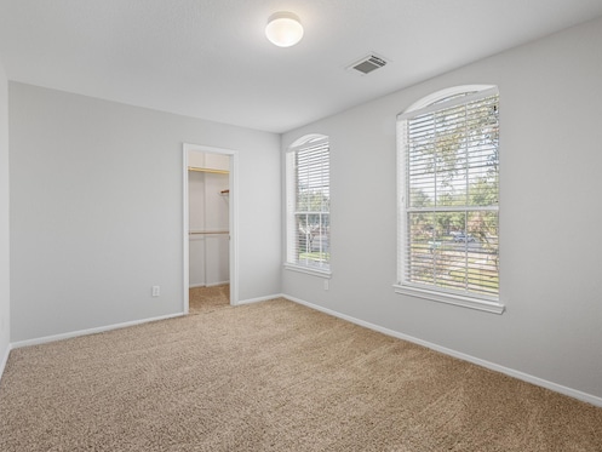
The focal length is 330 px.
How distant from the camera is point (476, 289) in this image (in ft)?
9.40

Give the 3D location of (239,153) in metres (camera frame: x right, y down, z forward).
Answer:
(-0.88, -1.02, 4.59)

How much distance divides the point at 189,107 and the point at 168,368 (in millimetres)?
2809

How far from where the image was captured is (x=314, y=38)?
2369 mm

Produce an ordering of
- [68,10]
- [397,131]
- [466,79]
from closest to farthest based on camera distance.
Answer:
[68,10], [466,79], [397,131]

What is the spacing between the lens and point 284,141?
500 cm

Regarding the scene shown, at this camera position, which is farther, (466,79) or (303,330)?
(303,330)

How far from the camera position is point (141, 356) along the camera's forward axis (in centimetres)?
287

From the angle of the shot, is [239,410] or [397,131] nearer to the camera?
[239,410]

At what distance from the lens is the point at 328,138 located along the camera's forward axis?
13.9 feet

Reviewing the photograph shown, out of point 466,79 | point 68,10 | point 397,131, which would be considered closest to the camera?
point 68,10

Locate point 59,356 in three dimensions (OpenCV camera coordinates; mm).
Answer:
(-2153, 1168, 2824)

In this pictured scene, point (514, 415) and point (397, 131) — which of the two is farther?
point (397, 131)

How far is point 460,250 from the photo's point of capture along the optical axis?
2.96 m

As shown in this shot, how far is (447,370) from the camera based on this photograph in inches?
106

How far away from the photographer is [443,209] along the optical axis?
3.05 metres

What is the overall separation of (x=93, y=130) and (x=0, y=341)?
2.16 meters

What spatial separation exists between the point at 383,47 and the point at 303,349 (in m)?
2.65

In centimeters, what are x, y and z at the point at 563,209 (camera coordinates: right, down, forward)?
(183, -12, 236)

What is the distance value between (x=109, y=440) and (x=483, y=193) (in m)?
3.16

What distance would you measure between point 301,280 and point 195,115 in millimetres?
2631

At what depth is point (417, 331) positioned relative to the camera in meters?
3.24

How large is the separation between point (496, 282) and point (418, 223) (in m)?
0.86
